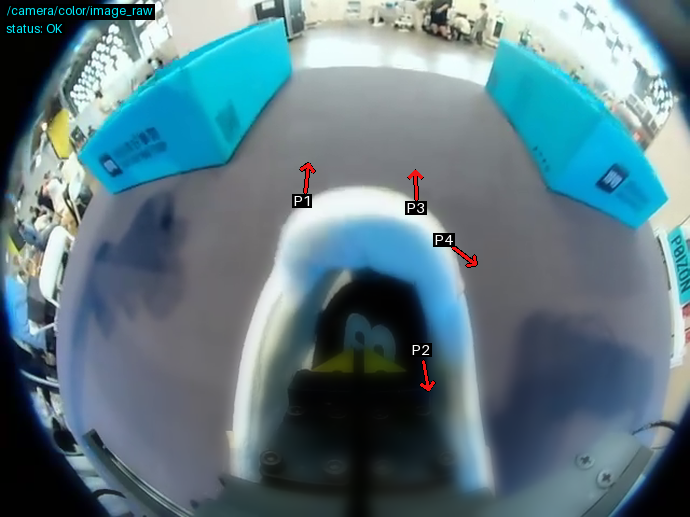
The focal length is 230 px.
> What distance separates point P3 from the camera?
21.0 cm
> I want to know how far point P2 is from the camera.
6.7 cm
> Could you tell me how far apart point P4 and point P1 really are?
18.7 cm
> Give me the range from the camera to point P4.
17.2 cm
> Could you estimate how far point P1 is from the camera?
21.5 cm
